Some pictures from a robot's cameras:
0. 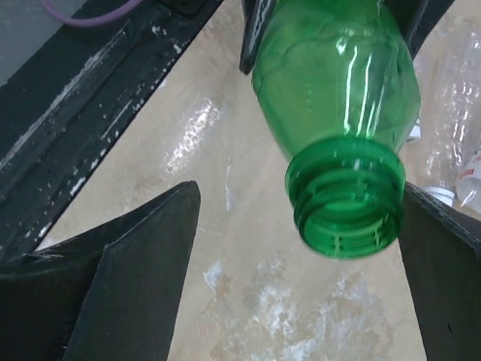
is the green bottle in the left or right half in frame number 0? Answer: right
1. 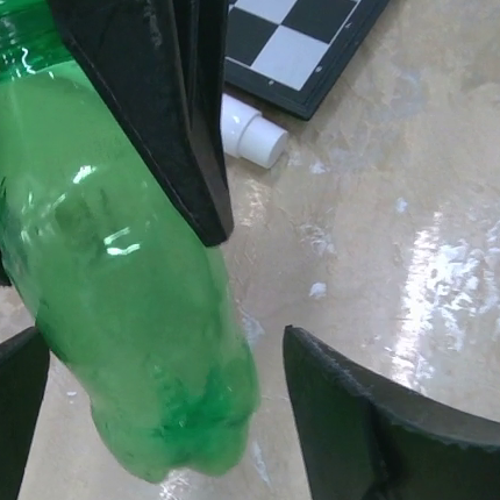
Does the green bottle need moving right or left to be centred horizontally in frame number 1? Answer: right
